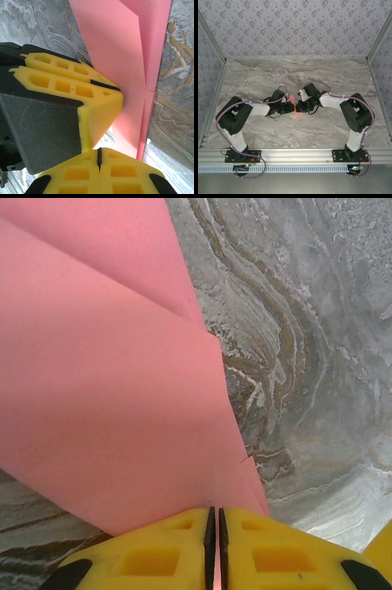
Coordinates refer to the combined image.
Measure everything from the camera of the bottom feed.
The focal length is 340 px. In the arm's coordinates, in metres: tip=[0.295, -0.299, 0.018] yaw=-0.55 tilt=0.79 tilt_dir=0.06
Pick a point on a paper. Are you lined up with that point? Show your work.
Paper: at (85, 380)
Where the gripper would land if lowered vertically: (204, 521)
Gap right in the picture ≈ -0.036 m
Gap up in the picture ≈ 0.039 m
Picture right, in the arm's axes = (cos(yaw), sin(yaw)) = (cos(-0.55), sin(-0.55)) = (0.853, -0.523)
Picture up, in the arm's axes = (-sin(yaw), cos(yaw)) = (0.523, 0.853)
Move = gap right * picture right + gap up * picture up = -0.036 * (0.853, -0.523) + 0.039 * (0.523, 0.853) = (-0.010, 0.052) m
Goal = tip + move = (0.295, -0.299) + (-0.010, 0.052) = (0.285, -0.247) m
Distance to move = sqrt((-0.010)^2 + 0.052^2) = 0.053 m
Lined up (within 0.02 m)? 0.053 >= 0.02, so no
